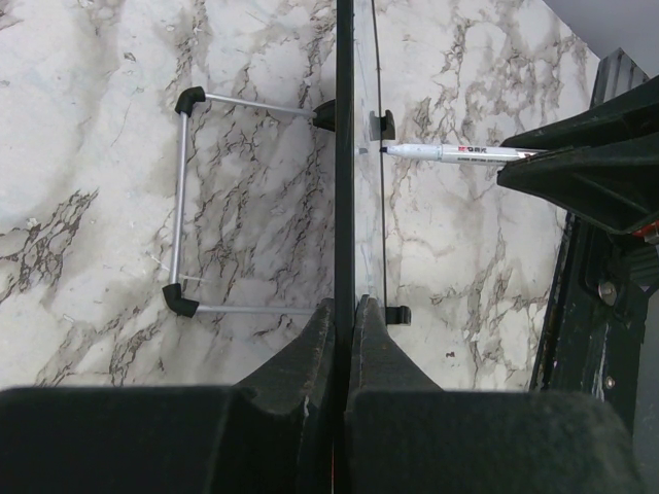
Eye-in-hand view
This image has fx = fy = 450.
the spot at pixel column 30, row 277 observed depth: 26.2 centimetres.
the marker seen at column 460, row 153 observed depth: 23.0 centimetres.
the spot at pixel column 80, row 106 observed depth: 29.8 centimetres.
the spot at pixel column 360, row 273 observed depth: 13.7 centimetres.
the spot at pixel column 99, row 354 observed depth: 26.4 centimetres.
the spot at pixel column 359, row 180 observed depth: 14.8 centimetres.
